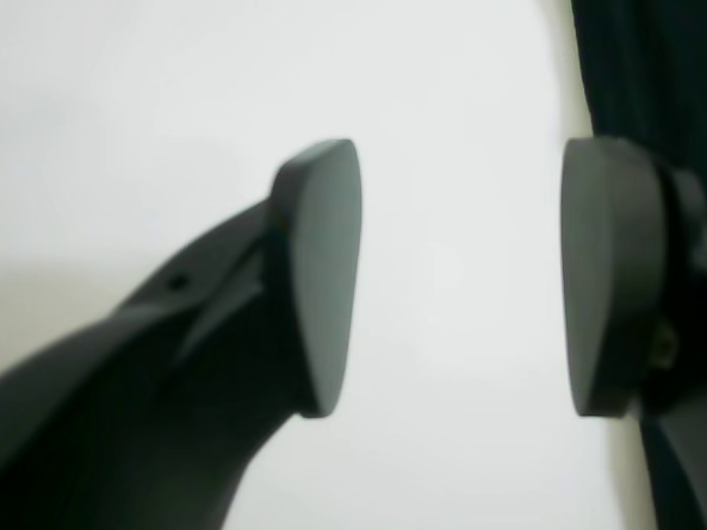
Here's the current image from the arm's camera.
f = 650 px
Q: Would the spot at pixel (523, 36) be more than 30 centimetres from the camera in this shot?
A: No
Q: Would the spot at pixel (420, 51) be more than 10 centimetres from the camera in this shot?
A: Yes
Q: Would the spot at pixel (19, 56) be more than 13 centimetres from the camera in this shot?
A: Yes
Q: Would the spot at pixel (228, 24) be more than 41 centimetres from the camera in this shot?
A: No
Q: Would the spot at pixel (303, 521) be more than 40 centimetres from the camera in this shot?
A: No
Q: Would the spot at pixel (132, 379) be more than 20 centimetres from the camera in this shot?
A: No
